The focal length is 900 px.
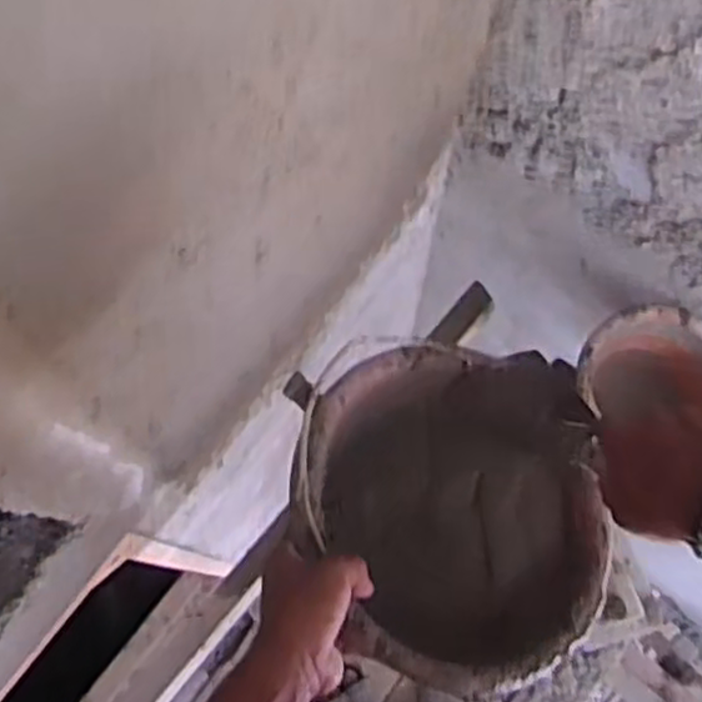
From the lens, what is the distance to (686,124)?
3.632 ft

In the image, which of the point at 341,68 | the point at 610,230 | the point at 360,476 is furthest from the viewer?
the point at 610,230

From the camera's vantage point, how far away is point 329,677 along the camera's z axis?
588 mm

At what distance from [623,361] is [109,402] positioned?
33.81 inches

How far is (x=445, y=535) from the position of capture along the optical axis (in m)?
0.745

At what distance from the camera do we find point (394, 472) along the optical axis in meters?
0.750

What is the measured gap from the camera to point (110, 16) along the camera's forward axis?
0.505 m

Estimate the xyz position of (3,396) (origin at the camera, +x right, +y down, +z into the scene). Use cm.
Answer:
(-27.3, 3.6, 70.8)

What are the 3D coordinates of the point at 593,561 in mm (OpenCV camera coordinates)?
(190, 165, 710)

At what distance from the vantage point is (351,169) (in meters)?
1.112

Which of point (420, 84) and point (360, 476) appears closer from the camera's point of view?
point (360, 476)

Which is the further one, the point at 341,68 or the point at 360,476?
the point at 341,68

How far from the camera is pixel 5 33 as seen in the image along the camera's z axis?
0.443m

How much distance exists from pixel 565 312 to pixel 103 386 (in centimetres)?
116.8

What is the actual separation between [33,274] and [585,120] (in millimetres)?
865

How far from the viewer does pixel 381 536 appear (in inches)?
29.11

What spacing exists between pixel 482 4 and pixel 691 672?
1200 millimetres

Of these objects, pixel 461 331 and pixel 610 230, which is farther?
pixel 461 331

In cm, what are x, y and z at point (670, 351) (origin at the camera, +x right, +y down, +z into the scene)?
(51.1, 0.1, 143.8)

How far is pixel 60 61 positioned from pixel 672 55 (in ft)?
2.522

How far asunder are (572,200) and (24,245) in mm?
1014

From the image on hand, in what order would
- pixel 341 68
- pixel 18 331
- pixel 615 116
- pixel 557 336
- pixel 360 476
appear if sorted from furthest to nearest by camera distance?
pixel 557 336 → pixel 615 116 → pixel 341 68 → pixel 360 476 → pixel 18 331

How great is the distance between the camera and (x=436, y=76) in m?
1.166
